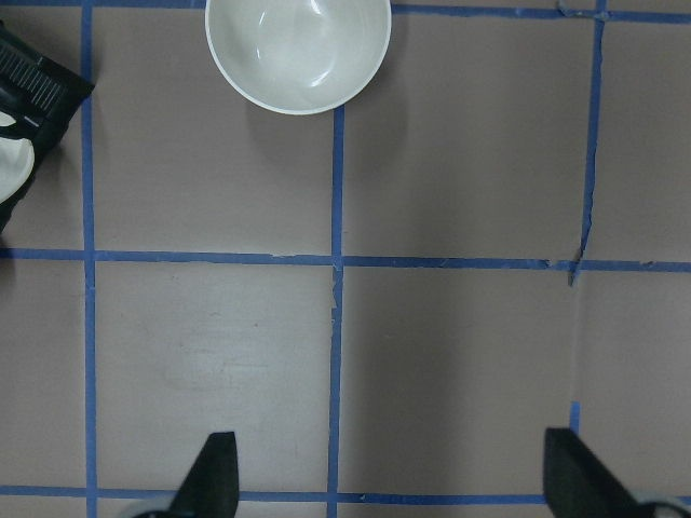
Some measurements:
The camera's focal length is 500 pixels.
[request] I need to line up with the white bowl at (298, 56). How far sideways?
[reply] 2.4 inches to the left.
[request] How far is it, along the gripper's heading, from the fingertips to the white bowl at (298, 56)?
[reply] Still 13.1 inches.
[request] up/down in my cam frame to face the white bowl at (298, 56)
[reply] I'd say up.
